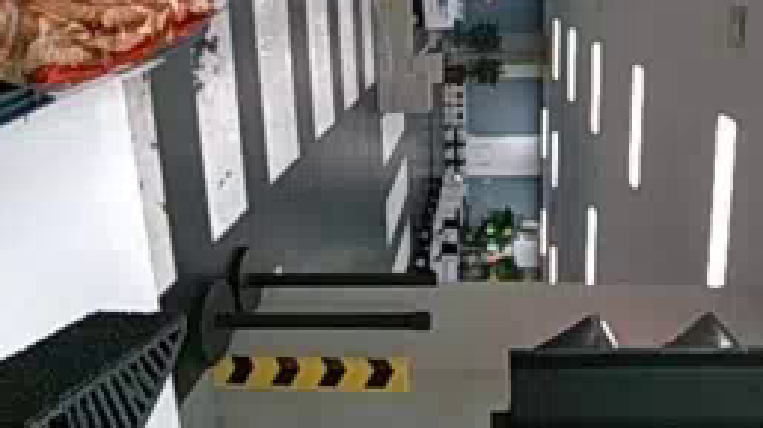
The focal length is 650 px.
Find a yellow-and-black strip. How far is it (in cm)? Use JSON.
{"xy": [307, 375], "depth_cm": 252.5}
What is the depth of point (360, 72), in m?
5.799
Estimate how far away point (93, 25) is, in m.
0.301
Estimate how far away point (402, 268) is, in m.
8.479
